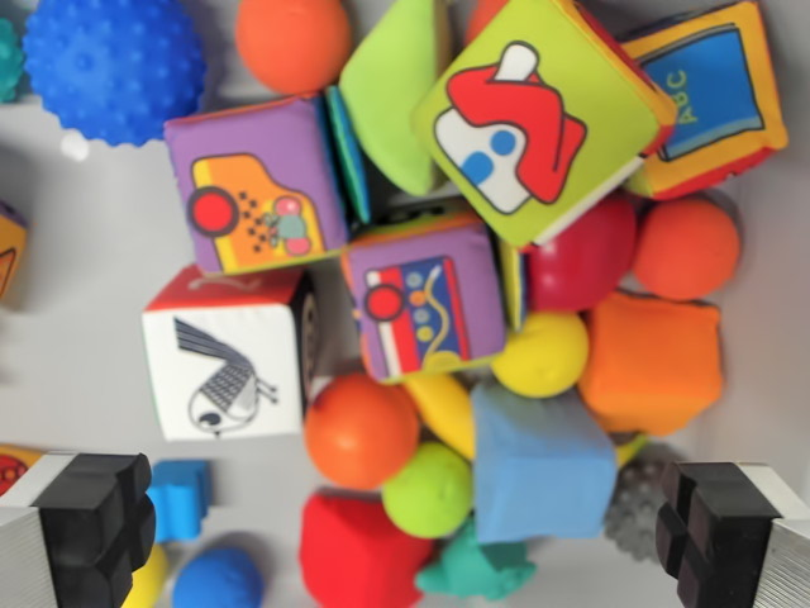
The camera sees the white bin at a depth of 39.9 cm.
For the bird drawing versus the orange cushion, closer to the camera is the bird drawing.
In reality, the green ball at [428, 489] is 6.0 cm wide.
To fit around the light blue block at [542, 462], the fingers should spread 8.3 cm.
